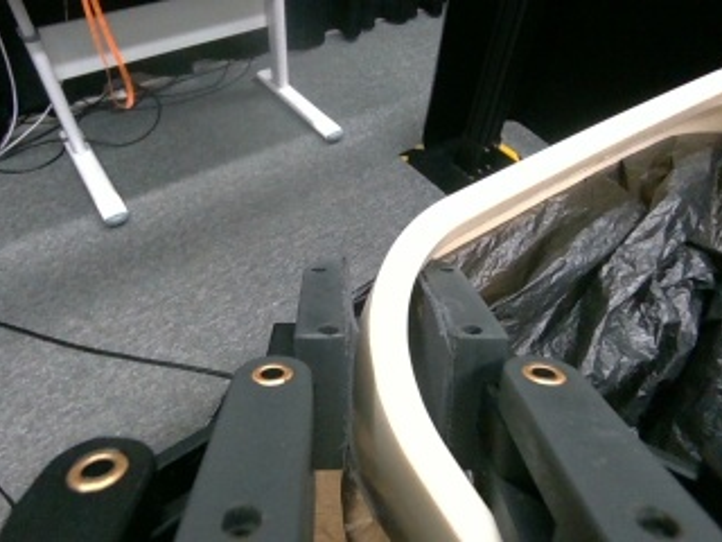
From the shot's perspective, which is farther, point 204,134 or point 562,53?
point 204,134

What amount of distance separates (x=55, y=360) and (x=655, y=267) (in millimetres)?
1235

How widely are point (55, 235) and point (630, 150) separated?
1.474 meters

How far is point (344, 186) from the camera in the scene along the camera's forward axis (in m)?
1.505

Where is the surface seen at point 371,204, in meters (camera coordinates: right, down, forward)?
(0.027, -0.198, 1.464)

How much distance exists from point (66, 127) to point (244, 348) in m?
0.909

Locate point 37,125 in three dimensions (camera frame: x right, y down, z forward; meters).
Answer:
(-1.051, -0.473, 1.517)

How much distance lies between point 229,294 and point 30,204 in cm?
69.5

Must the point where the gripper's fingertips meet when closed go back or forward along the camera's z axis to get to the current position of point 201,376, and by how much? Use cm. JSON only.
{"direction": "forward", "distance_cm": 95.9}

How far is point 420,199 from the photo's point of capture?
4.900 ft

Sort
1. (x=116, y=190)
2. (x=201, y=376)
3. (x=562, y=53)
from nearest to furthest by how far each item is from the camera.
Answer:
1. (x=201, y=376)
2. (x=562, y=53)
3. (x=116, y=190)

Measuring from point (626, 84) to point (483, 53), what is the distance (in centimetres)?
35.5

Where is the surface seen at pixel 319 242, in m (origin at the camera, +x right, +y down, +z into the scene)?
(-0.118, -0.078, 1.352)

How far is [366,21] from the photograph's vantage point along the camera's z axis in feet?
7.097

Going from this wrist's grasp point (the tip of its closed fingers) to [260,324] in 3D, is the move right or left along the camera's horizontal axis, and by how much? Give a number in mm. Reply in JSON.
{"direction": "left", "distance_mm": 246}

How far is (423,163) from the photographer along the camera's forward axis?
158.7cm

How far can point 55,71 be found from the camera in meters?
1.329

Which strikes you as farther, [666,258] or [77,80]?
[77,80]

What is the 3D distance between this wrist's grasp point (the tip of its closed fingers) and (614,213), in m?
0.070

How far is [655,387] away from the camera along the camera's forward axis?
103mm

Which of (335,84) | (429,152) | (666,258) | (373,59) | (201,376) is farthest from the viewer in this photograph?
(373,59)

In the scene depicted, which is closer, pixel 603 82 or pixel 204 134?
pixel 603 82

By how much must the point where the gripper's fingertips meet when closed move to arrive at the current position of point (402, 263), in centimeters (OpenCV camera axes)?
(0.6, -0.9, -1.2)

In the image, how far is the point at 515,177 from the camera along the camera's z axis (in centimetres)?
13.4

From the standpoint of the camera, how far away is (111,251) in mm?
1274

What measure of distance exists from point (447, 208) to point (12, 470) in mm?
1132

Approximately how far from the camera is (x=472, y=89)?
140.8 centimetres
